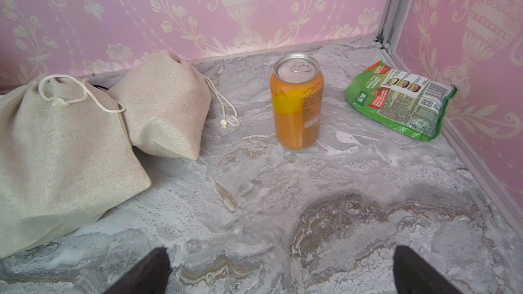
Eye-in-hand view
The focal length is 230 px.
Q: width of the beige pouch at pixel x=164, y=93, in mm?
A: 164mm
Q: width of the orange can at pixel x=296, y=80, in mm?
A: 57mm
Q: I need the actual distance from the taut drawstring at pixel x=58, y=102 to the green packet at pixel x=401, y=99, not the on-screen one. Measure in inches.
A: 18.5in
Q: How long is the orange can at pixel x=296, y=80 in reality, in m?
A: 0.119m
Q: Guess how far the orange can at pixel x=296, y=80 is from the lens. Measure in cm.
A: 25.5cm
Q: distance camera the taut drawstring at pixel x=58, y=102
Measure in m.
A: 0.288m
